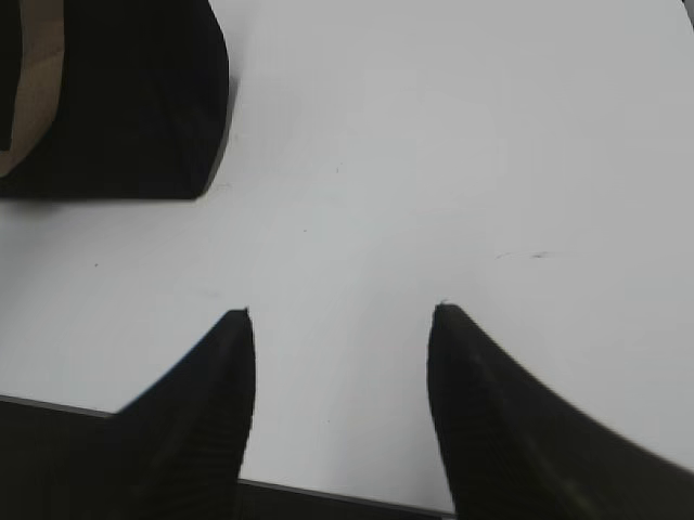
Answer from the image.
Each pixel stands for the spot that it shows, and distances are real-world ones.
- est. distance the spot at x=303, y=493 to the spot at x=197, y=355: 23.2 centimeters
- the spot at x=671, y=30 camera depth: 51.9 centimeters
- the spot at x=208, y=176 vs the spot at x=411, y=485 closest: The spot at x=411, y=485
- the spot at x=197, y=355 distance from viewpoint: 9.5 centimeters
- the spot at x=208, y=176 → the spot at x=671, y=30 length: 46.1 centimeters
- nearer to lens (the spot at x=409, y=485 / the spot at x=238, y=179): The spot at x=409, y=485
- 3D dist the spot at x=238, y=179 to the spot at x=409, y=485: 25.4 centimeters
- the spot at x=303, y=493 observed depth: 29.4 centimeters
